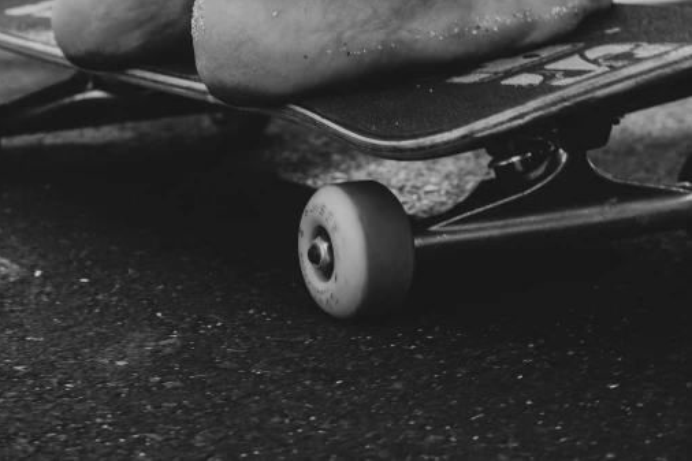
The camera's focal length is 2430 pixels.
Question: Range to the skateboard wheel @ [356, 249]? Report lengths in mm. Answer in a sentence.
Answer: It's roughly 987 millimetres from the lens.

